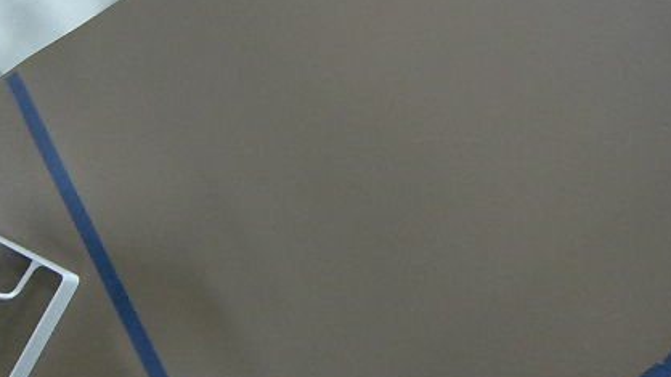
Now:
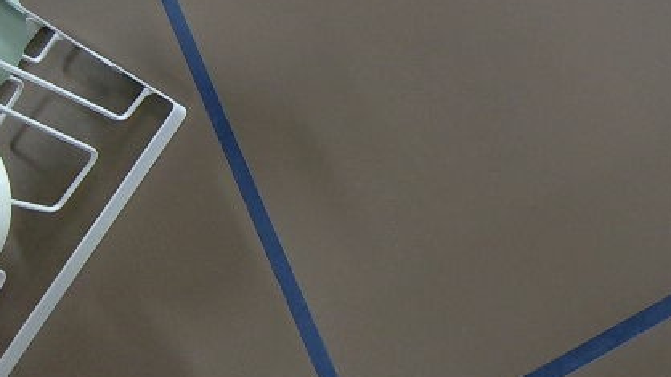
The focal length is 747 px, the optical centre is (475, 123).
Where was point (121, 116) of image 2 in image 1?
[10, 294]
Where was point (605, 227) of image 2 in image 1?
[513, 352]
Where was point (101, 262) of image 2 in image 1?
out of view
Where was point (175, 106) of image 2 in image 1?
[66, 276]
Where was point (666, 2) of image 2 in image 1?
[551, 111]
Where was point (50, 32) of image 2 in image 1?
out of view
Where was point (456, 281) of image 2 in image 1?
out of view
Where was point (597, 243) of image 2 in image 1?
[507, 371]
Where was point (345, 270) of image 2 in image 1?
out of view
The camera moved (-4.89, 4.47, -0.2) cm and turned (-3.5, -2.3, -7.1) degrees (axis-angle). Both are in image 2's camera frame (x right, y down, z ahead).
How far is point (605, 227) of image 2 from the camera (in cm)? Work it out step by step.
Same point in image 1: (513, 352)
Lens distortion: small
With the camera's turn undone = (513, 352) rotated by (3.5, 2.3, 7.1) degrees = (517, 308)
Disparity in x = 517 - 605 = -88 px
Pixels from centre = 517 - 475 = 42 px
Depth = (focal length * move right - pixels from centre * move ahead) / disparity = (747 * (-4.89) - 42 * (-0.2)) / (-88) = (-3652.83 - (-8.4)) / (-88) = -3644.43 / (-88) = 41.4 cm
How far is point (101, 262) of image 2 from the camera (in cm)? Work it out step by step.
Same point in image 1: out of view, so can't triangulate
Depth by eye ~ 44.0 cm
